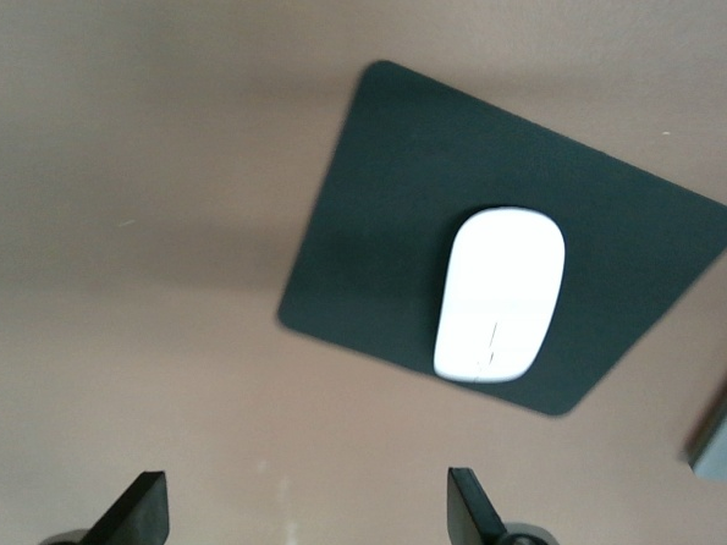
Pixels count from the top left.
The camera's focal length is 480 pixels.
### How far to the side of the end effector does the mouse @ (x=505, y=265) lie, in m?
0.094 m to the right or so.

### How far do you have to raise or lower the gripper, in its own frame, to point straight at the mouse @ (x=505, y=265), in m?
You'd move 0.072 m up.

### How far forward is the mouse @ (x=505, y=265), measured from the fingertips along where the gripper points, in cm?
It's 8.3 cm.

